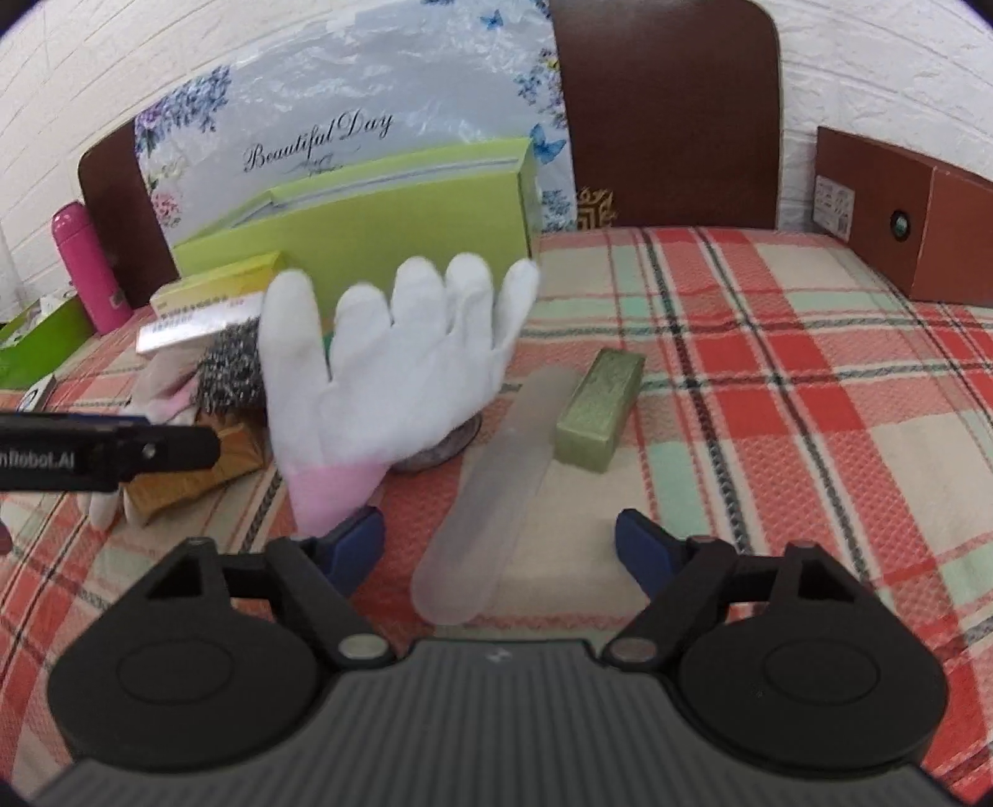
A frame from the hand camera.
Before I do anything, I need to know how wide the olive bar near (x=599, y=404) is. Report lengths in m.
0.026 meters.
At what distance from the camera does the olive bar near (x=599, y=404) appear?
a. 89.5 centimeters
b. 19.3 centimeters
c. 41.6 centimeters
b. 19.3 centimeters
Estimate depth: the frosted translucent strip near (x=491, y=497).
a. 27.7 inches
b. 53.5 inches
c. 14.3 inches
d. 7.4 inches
d. 7.4 inches
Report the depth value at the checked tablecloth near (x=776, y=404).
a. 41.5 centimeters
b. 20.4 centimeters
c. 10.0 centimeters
b. 20.4 centimeters
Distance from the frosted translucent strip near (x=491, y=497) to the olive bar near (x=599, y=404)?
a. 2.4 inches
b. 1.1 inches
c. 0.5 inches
a. 2.4 inches
